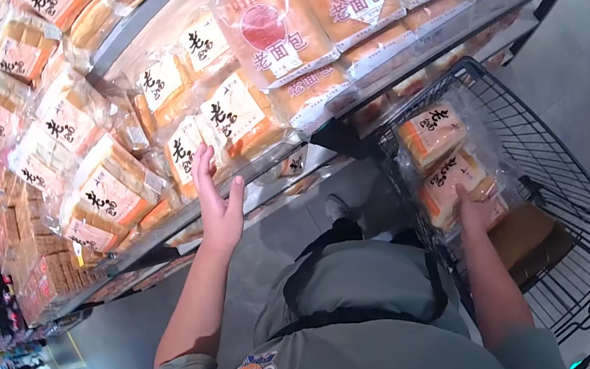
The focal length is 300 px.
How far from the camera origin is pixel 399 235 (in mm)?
1378

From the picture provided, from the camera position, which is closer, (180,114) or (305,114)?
(305,114)

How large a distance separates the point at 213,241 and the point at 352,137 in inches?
24.03

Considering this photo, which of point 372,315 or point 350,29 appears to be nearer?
point 372,315

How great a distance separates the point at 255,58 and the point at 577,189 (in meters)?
0.826

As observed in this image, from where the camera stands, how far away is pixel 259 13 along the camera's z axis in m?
0.403

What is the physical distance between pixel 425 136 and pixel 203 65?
0.602 meters

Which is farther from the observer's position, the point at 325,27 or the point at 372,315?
the point at 325,27

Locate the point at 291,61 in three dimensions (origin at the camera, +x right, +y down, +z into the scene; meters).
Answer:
(-0.009, -0.192, 0.447)

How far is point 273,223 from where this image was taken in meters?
1.667

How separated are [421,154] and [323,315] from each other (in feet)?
1.820

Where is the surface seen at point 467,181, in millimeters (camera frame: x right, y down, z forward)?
(384, -1, 599)

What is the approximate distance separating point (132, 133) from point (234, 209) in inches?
17.56

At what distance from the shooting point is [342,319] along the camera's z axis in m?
0.348

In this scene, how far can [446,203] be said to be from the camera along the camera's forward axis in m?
0.643

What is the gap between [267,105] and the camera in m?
0.589

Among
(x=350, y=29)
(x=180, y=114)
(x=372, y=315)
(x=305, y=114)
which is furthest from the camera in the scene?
(x=180, y=114)

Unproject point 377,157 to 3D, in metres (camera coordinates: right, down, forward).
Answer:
(0.197, -0.064, 0.701)

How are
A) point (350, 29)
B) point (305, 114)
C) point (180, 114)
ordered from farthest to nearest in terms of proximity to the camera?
point (180, 114)
point (305, 114)
point (350, 29)

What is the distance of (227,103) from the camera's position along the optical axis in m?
0.602

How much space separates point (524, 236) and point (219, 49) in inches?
36.29

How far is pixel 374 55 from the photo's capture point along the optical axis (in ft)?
1.598

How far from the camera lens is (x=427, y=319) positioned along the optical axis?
0.352 m
